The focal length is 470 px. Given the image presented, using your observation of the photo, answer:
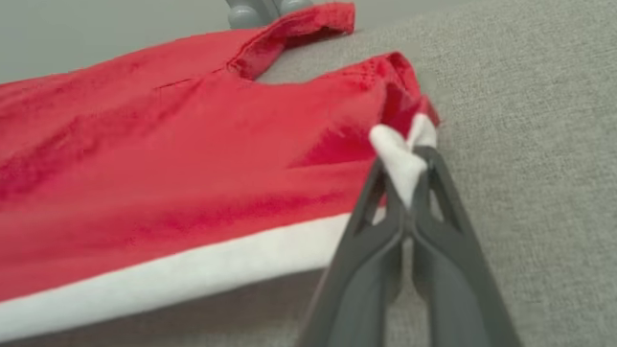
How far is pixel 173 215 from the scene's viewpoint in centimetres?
18.6

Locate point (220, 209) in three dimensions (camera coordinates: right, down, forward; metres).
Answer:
(-0.031, 0.013, 0.181)

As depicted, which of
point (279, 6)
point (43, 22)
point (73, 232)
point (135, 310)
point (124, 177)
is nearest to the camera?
point (135, 310)

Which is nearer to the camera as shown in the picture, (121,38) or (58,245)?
(58,245)

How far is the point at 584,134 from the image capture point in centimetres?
16.4

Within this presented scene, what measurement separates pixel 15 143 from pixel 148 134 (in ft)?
0.250

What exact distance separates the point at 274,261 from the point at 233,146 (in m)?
0.075

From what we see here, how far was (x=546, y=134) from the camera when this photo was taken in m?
0.170

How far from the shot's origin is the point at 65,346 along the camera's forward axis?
193mm

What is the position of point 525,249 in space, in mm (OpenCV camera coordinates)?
(70, 25, 148)

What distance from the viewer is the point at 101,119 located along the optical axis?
24.6 centimetres

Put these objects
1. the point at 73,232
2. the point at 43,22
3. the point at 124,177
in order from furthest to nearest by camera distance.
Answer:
the point at 43,22 > the point at 124,177 > the point at 73,232

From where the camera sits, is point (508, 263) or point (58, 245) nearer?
point (508, 263)

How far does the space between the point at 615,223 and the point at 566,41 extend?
99mm

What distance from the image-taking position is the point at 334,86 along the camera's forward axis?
21.5 cm

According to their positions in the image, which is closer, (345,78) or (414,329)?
(414,329)

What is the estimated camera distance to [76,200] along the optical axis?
0.216 meters

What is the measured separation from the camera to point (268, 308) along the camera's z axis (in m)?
0.169

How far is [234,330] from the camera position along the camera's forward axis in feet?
0.558

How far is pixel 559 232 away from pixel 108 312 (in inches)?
6.02

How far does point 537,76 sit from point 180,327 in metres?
0.171

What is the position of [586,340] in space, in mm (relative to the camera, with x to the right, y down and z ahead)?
(78, 48, 127)

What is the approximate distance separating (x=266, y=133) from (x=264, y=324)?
82 mm
